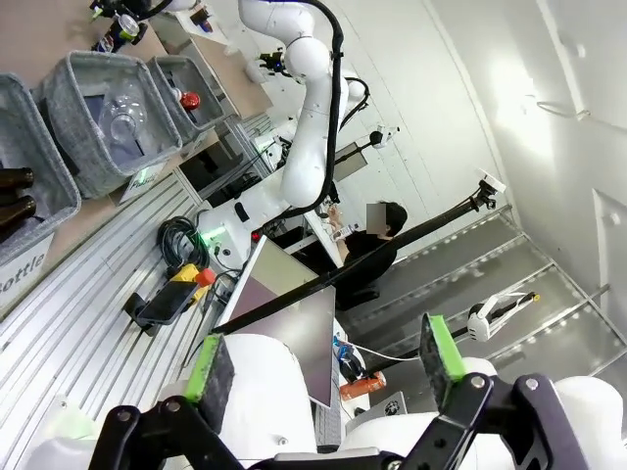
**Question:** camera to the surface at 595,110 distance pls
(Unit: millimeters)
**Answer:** It's about 1404 millimeters away.

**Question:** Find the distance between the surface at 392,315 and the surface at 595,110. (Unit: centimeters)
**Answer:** Best guess: 255 centimeters.

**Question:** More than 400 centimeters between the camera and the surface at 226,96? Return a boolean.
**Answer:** false

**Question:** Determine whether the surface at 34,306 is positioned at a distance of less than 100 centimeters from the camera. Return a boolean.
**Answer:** true

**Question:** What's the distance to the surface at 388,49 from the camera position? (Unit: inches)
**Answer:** Its depth is about 115 inches.

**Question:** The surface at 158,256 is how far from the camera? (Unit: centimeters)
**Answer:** 79 centimeters from the camera.

